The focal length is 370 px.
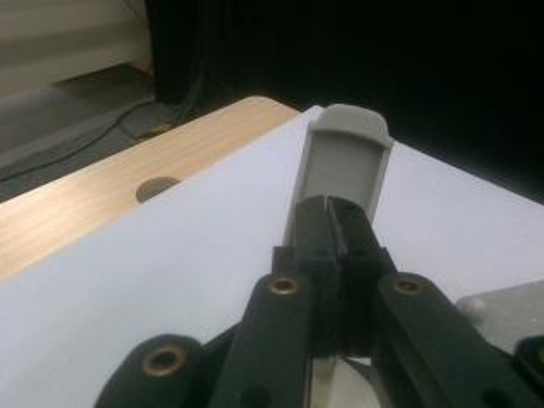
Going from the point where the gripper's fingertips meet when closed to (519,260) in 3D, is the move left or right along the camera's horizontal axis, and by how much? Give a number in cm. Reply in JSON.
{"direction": "right", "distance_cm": 21.1}

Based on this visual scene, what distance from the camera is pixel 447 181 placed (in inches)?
16.16

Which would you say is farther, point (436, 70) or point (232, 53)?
point (232, 53)

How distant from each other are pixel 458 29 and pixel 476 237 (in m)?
0.427

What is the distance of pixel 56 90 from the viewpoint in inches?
69.72

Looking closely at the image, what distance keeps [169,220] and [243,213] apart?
0.212 ft

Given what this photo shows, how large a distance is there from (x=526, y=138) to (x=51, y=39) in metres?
1.489

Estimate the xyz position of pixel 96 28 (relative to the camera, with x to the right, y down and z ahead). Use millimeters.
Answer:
(-675, -676, 1431)

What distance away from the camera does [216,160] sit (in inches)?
16.76

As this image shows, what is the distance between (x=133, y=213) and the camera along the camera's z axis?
320 mm

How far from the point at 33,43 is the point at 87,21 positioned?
0.214 metres

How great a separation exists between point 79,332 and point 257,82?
0.952 meters

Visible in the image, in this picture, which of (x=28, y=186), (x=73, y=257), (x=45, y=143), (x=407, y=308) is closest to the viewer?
(x=407, y=308)

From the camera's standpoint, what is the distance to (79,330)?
0.778 feet

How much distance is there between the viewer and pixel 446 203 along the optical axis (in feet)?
1.242

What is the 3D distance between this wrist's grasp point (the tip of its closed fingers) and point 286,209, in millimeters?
231

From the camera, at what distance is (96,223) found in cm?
33.6

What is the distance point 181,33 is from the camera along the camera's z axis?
4.166 feet

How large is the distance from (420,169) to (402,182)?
0.044 m

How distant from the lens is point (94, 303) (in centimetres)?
25.2

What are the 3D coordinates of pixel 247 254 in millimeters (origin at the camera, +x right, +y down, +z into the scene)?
(-20, 40, 298)

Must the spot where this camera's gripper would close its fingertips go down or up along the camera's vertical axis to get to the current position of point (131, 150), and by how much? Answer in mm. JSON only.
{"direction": "up", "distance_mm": 67}

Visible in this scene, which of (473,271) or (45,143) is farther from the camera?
(45,143)

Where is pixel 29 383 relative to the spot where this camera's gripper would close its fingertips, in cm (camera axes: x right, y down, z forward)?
(-15.1, 9.4, 9.9)

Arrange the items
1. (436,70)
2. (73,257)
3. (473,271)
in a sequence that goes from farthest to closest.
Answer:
(436,70) > (473,271) > (73,257)

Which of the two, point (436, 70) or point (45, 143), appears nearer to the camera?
point (436, 70)

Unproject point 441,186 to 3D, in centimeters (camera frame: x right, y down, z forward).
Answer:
(18.8, -2.0, 40.1)
